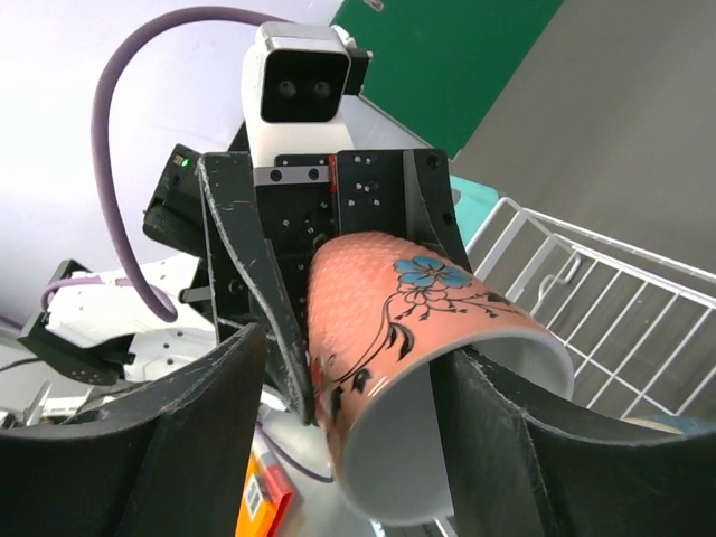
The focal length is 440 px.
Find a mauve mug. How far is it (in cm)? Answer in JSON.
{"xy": [392, 307], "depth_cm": 13.3}
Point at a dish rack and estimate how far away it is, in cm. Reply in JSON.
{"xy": [628, 308], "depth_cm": 41.0}
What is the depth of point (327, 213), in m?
0.239
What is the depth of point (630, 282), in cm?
42.0
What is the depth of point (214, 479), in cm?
8.9
